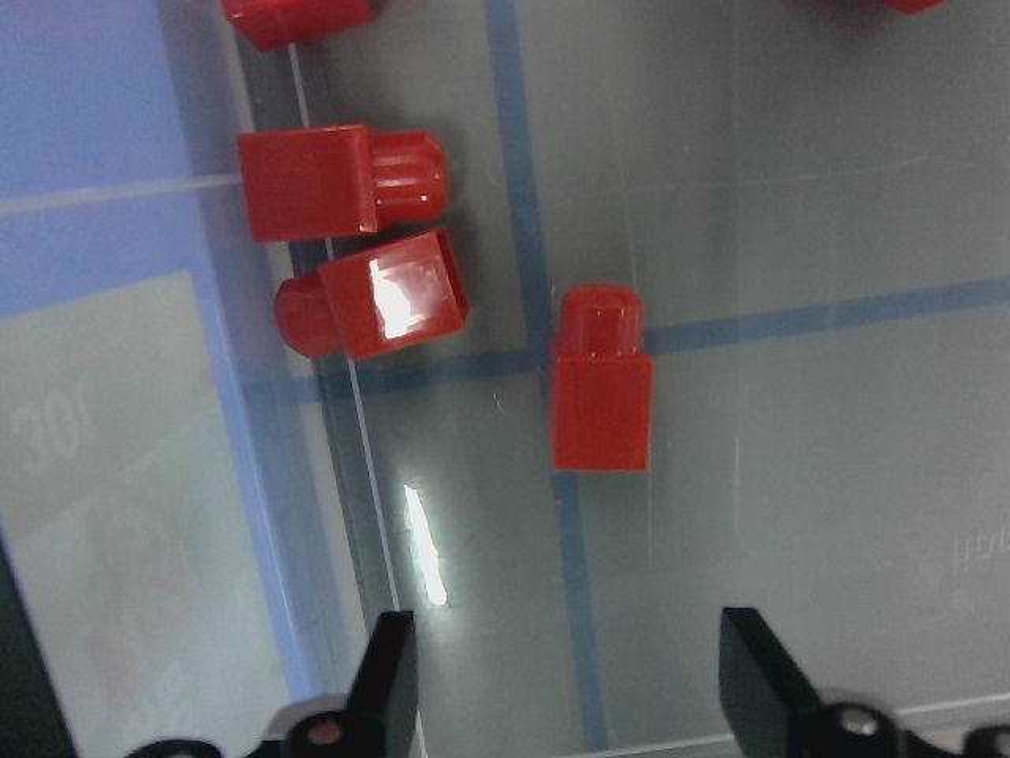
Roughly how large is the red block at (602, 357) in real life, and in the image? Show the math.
Actual size ~ 5.9 cm
Endpoints: (602, 285), (602, 469)
Size in the image = 469 - 285 = 184 px
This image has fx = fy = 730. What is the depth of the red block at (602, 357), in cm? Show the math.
Depth = focal length * actual size / size in the image = 730 * 5.9 / 184 = 23.4 cm
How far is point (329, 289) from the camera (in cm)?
21.8
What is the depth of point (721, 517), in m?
0.285
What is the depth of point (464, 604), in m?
0.291
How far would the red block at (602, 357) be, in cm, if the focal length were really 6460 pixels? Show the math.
Depth = focal length * actual size / size in the image = 6460 * 5.9 / 184 = 207.1 cm
